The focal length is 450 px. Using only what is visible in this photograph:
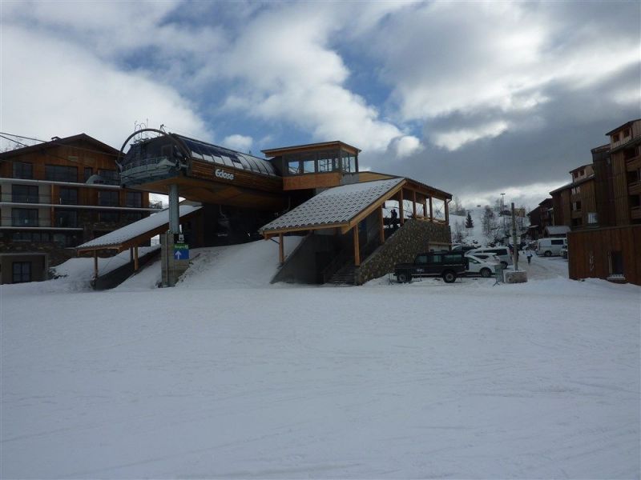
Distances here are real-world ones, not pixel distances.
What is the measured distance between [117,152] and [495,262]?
38.8 meters

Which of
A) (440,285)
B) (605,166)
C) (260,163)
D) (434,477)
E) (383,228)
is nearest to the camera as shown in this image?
(434,477)

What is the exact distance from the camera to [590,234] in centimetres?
1833

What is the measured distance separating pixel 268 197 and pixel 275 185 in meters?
0.95

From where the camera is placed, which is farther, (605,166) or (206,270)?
(605,166)

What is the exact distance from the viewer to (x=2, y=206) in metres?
40.2

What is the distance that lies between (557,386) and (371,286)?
48.3 ft

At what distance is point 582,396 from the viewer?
17.4 feet

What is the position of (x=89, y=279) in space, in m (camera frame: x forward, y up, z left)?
(30.84, -2.72, 15.87)

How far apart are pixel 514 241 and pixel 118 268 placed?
25.0 m

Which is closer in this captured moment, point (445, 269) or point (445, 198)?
point (445, 269)

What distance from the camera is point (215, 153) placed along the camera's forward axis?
27.6m

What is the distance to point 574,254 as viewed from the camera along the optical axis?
1891 cm

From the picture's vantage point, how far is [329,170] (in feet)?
102

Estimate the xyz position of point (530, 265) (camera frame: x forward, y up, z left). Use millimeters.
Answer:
(30750, -1727, -14394)

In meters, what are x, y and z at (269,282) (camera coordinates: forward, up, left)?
(22.19, -2.12, 2.51)

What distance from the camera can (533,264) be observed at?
1244 inches

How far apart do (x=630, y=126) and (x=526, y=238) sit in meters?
42.7

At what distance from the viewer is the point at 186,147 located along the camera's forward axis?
25.1 meters

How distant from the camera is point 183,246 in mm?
25891

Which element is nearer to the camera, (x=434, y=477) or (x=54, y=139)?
(x=434, y=477)

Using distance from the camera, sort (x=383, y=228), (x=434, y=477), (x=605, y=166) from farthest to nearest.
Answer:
(x=605, y=166), (x=383, y=228), (x=434, y=477)

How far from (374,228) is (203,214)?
1337 cm
